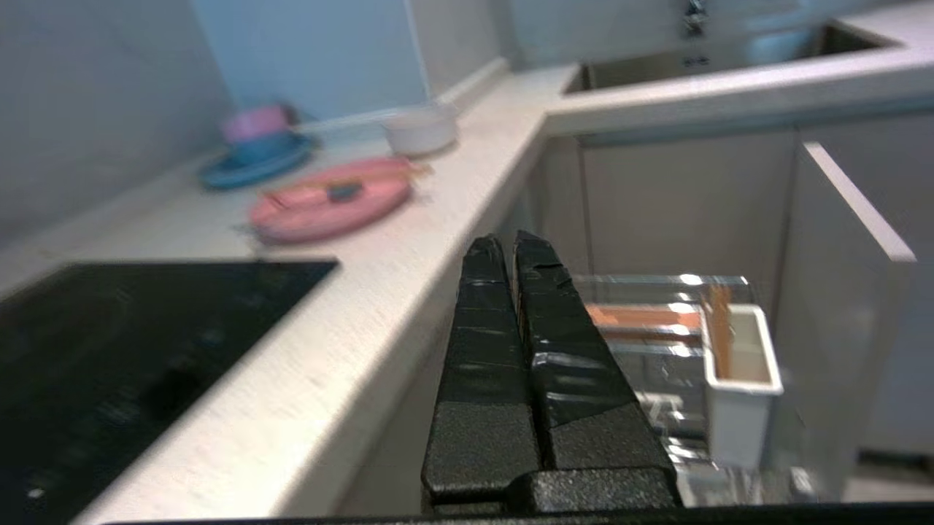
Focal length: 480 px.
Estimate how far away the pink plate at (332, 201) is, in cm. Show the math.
Actual span: about 17.4 cm
Edge pixels: (253, 228), (406, 177)
Span in pixels = sqrt((406 - 253)^2 + (228 - 177)^2) = 161 px
Distance = focal length * actual span / span in pixels = 480 * 17.4 / 161 = 51.9 cm
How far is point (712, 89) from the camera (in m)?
0.687
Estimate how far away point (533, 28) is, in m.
1.262
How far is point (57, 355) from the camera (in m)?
0.375
